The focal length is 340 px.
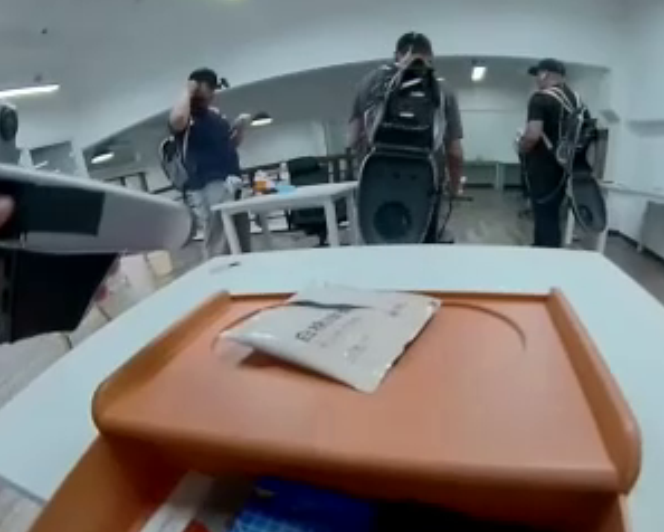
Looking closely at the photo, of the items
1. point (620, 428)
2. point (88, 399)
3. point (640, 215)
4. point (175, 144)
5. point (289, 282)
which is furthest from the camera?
point (640, 215)

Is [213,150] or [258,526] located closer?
[258,526]

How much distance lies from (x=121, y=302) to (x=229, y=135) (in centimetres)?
209.8

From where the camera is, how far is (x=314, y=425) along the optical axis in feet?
0.386

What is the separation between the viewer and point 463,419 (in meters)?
0.107

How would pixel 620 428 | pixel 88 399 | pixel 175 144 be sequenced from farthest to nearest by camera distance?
pixel 175 144
pixel 88 399
pixel 620 428

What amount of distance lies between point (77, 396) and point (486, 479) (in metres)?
0.399

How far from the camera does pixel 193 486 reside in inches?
5.94

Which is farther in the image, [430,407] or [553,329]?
[553,329]

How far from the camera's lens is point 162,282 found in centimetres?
377.1

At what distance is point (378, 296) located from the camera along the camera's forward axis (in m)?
0.211

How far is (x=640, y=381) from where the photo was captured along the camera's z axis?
0.636ft

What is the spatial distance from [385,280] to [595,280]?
30.2cm

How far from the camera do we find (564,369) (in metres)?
0.122

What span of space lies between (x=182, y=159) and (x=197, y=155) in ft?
0.382

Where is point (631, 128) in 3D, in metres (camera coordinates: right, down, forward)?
(3.258, -1.876, 3.124)

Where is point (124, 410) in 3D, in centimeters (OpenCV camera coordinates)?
(-10.7, 6.4, 15.0)

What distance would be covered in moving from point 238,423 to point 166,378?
0.070 metres

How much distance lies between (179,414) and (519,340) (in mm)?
168

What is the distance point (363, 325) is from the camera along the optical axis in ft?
0.580

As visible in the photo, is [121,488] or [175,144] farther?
[175,144]

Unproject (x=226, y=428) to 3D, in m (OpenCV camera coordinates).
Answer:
(-0.045, 0.062, 0.125)

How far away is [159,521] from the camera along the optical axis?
0.133 meters
